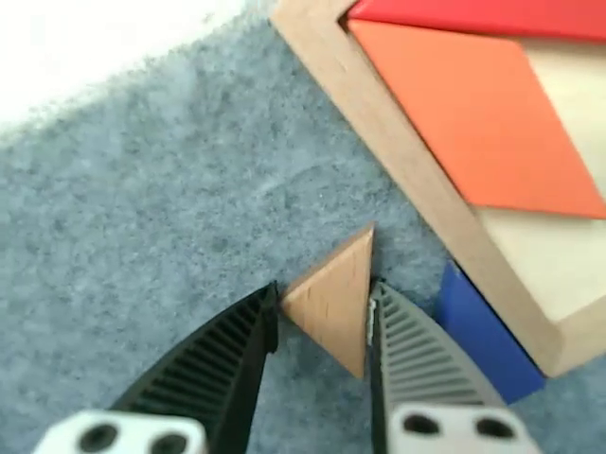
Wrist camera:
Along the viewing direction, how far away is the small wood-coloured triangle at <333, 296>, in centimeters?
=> Approx. 11.1 centimeters
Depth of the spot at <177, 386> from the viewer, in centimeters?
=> Approx. 8.6 centimeters
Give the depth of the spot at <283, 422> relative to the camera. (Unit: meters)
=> Approx. 0.140 meters
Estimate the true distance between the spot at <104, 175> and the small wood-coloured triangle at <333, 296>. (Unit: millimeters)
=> Approx. 66 millimeters
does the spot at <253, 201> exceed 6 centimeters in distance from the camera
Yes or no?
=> Yes
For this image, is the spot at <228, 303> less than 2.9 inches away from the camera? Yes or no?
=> No
